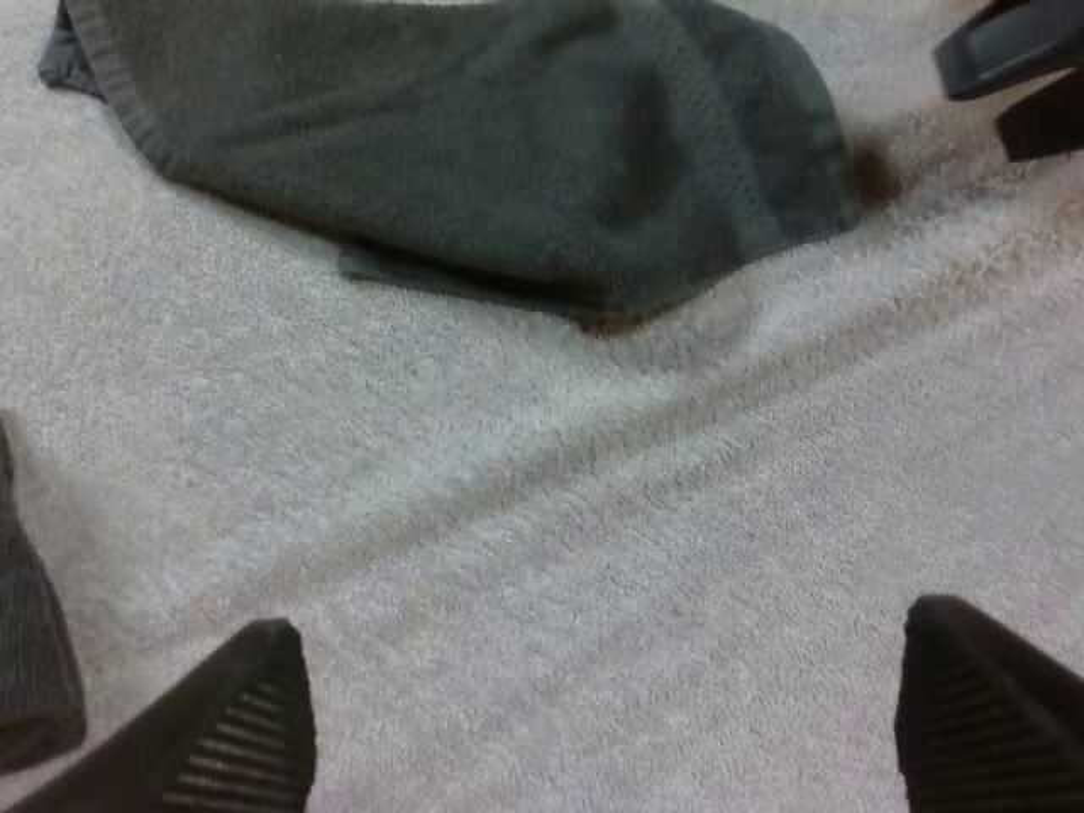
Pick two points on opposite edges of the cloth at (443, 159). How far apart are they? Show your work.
Physical size ≈ 29.4 cm
Edges: (149, 159), (849, 159)
Size in the image = 849 - 149 = 700 px
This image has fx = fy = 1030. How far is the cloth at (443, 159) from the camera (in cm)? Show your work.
Distance = focal length · physical size / size in the image = 1030 · 29.4 / 700 = 43.3 cm
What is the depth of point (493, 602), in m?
0.368
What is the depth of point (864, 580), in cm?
39.2
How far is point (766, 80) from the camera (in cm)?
45.5
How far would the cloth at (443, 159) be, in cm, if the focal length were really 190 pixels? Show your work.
Distance = focal length · physical size / size in the image = 190 · 29.4 / 700 = 8.0 cm
